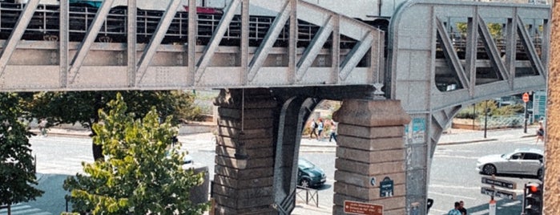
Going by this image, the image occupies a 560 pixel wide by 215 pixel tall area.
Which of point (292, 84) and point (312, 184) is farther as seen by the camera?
point (312, 184)

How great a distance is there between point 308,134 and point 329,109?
8.03 metres

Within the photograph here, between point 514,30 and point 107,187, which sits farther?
point 514,30

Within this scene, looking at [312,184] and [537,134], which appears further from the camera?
[537,134]

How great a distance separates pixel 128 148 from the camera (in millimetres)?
21578

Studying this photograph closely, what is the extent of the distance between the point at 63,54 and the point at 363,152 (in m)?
8.60

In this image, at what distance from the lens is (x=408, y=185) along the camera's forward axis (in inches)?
949

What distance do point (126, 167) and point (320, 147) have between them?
102 feet

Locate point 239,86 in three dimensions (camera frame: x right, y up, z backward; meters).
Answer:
(-0.90, 0.47, -19.75)

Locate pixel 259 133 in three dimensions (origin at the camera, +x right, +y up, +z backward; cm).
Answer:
(-66, -83, -2861)

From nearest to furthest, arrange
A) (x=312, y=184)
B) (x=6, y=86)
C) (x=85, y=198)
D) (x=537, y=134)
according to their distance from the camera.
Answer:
1. (x=6, y=86)
2. (x=85, y=198)
3. (x=312, y=184)
4. (x=537, y=134)

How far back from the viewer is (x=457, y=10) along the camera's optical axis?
81.8ft

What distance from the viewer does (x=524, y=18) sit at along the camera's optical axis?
89.8ft

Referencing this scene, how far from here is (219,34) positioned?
61.6 ft

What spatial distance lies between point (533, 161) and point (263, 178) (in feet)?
49.7

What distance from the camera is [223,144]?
29.1 metres

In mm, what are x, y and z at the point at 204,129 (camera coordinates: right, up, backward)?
(-4987, -1459, -59500)

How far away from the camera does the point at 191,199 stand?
30516 mm

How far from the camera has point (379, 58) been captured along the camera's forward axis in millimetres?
22969

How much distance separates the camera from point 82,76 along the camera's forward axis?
17031mm

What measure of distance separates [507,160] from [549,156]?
38076 millimetres

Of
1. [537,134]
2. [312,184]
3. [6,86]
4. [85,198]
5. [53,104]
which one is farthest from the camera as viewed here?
[537,134]

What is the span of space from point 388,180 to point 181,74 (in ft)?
22.0
